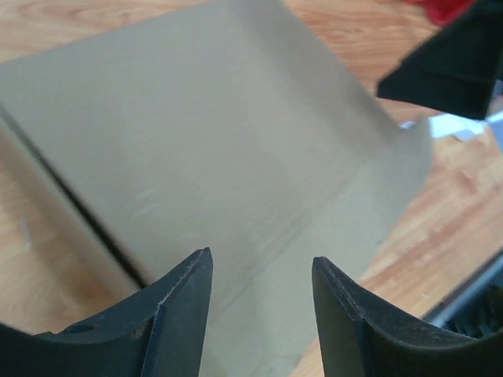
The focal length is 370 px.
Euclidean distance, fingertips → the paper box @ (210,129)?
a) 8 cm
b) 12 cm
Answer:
b)
